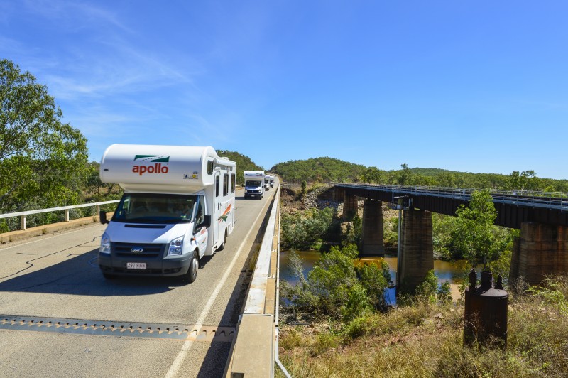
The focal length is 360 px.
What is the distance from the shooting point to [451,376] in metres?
5.09

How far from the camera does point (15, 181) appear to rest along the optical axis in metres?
23.6

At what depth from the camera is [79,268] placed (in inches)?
377

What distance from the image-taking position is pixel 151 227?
8.02m

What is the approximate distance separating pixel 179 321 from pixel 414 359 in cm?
397

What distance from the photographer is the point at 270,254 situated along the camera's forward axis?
843 cm

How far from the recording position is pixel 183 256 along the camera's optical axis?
25.6ft

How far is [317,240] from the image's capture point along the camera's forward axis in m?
47.2

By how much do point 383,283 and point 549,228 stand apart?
883cm

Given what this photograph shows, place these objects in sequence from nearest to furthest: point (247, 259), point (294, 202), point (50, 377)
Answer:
point (50, 377)
point (247, 259)
point (294, 202)

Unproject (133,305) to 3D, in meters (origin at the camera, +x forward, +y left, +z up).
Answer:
(6.80, 2.85, -2.19)

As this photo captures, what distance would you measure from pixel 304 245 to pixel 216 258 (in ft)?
116

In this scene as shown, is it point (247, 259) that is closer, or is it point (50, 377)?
point (50, 377)

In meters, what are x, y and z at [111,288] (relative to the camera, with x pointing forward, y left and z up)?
(7.77, 3.72, -2.15)

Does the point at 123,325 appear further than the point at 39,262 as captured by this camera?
No

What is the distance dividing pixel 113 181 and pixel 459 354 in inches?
310

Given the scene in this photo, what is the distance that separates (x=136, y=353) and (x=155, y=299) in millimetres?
2301

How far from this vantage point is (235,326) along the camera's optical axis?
600cm

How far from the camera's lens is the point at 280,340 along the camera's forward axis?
7590mm

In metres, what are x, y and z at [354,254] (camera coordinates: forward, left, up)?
(24.89, -4.88, -4.49)

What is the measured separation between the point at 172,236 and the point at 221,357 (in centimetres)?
352

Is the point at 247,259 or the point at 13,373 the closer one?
the point at 13,373

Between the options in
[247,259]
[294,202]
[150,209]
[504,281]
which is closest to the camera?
[150,209]
